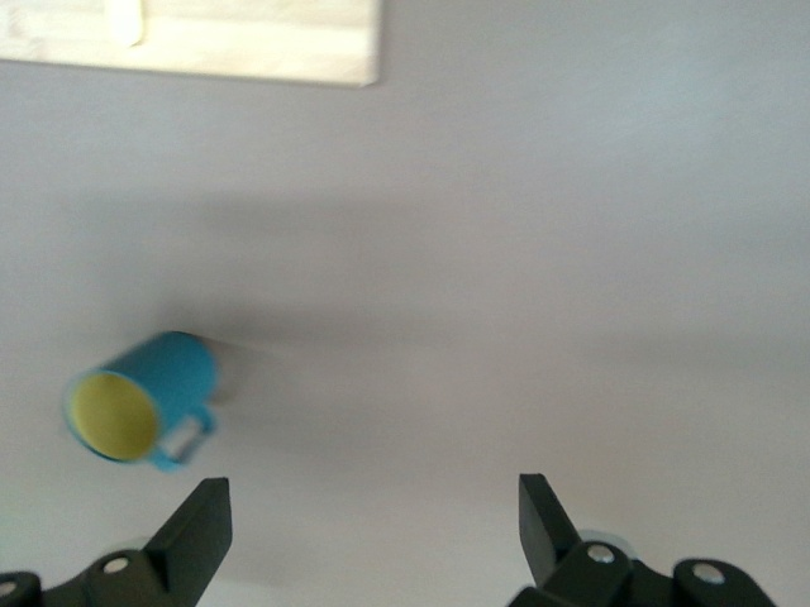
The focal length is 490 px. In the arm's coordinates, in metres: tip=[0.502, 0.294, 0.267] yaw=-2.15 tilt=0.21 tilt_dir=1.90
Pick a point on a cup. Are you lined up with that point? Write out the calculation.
Cup: at (124, 405)
Spot straight below the gripper: (433, 287)
Error right in the picture: about -0.253 m
Error up in the picture: about -0.089 m
Picture right, in the arm's axes = (cos(yaw), sin(yaw)) = (cos(-2.15), sin(-2.15)) = (-0.547, -0.837)
Picture up, in the arm's axes = (-sin(yaw), cos(yaw)) = (0.837, -0.547)
Move = error right * picture right + error up * picture up = -0.253 * (-0.547, -0.837) + (-0.089) * (0.837, -0.547) = (0.064, 0.260) m
Target = tip + move = (0.502, 0.294) + (0.064, 0.260) = (0.566, 0.554) m
Length of the move = sqrt(0.064^2 + 0.260^2) = 0.268 m
Lined up (within 0.02 m)? 0.268 >= 0.02, so no
